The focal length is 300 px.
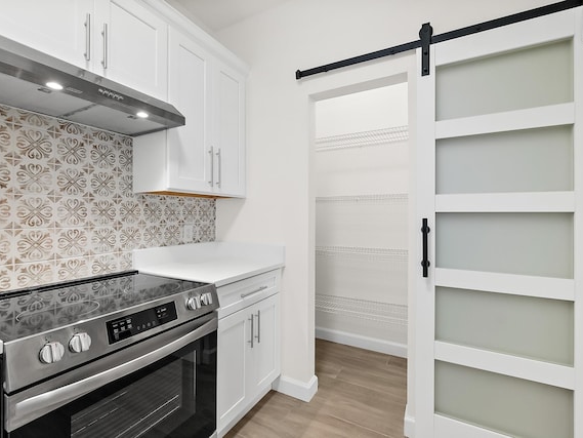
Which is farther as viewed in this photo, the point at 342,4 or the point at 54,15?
the point at 342,4

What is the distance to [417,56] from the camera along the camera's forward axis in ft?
5.74

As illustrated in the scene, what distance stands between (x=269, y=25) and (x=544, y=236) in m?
2.24

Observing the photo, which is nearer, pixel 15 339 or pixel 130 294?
pixel 15 339

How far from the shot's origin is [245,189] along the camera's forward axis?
2.35 meters

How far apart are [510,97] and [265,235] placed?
168 cm

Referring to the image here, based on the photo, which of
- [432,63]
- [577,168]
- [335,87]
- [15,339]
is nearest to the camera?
[15,339]

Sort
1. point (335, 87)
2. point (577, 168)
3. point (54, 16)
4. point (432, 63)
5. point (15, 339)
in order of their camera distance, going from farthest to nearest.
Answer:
point (335, 87) → point (432, 63) → point (577, 168) → point (54, 16) → point (15, 339)

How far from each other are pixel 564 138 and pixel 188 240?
2315mm

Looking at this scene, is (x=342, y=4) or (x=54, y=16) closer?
(x=54, y=16)

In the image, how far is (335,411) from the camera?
78.1 inches

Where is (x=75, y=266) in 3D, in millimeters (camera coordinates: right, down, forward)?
(-1147, 251, 1572)

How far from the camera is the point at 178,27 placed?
1744mm

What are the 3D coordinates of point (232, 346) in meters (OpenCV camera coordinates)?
(-0.34, 0.72, 1.71)

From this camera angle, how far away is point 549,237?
1510 millimetres

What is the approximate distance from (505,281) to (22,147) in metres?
2.44

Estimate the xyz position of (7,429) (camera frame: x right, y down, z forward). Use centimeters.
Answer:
(-79, 59, 82)

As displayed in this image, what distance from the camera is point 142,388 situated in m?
1.20

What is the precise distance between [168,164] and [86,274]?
2.46 ft

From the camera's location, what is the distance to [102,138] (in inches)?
67.3

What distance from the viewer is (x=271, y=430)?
5.88 ft

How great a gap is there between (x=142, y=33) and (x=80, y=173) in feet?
2.66

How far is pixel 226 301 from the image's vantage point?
1676 mm
